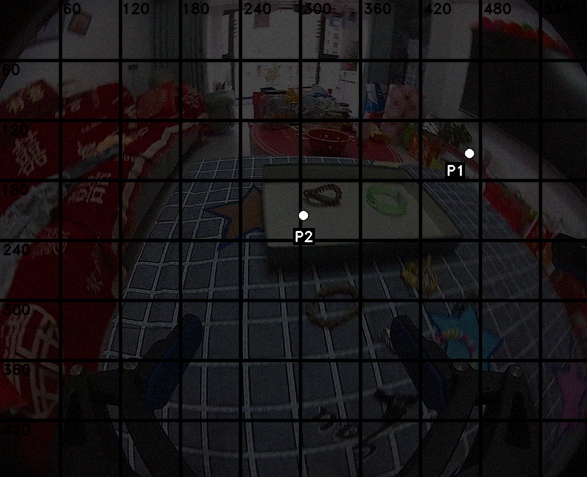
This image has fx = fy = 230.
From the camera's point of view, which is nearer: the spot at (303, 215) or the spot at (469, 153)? spot at (303, 215)
